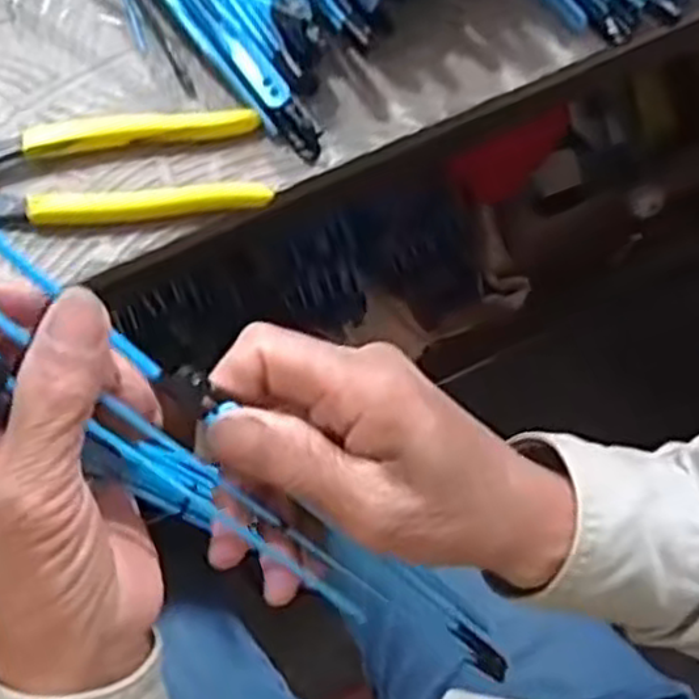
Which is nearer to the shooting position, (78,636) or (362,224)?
(78,636)

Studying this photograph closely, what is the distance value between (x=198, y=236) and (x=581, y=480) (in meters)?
0.201

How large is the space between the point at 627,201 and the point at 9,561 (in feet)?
3.032

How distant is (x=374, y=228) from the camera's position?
3.236ft

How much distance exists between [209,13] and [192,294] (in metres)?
0.445

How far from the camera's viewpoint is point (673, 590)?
1.019 feet

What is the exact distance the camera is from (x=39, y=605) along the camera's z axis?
23.5cm

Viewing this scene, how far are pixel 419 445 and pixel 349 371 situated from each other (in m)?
0.030

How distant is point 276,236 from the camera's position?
911mm

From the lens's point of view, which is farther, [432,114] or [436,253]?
[436,253]

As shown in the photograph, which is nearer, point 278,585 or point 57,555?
point 57,555

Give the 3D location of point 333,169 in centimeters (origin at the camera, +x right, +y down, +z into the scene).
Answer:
(-0.8, -8.2, 41.9)

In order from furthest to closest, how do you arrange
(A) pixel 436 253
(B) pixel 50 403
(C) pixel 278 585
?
1. (A) pixel 436 253
2. (C) pixel 278 585
3. (B) pixel 50 403

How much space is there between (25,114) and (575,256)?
30.32 inches

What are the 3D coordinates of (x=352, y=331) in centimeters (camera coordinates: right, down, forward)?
(0.1, -1.9, 100.7)

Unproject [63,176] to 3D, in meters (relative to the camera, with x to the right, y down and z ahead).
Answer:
(-0.131, -0.079, 0.407)

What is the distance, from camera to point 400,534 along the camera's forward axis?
26.8 centimetres

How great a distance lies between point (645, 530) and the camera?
0.305 metres

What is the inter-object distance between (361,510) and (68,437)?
0.290 feet

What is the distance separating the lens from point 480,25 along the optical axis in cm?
45.7

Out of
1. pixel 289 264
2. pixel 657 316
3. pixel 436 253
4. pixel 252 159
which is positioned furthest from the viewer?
pixel 657 316

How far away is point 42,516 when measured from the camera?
0.230 metres

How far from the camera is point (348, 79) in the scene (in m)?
0.439
